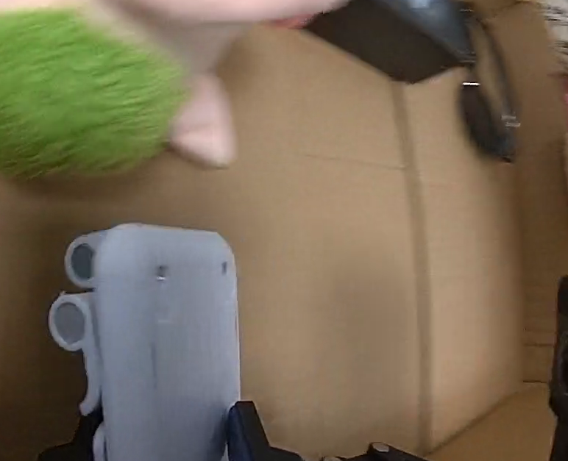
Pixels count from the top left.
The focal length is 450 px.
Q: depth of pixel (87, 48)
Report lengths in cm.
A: 7.5 cm
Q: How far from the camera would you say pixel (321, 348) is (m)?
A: 0.199 m
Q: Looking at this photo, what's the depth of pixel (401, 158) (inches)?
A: 10.1 in
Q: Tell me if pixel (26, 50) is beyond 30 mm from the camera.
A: Yes
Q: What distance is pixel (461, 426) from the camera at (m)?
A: 0.280 m
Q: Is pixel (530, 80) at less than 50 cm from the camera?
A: Yes
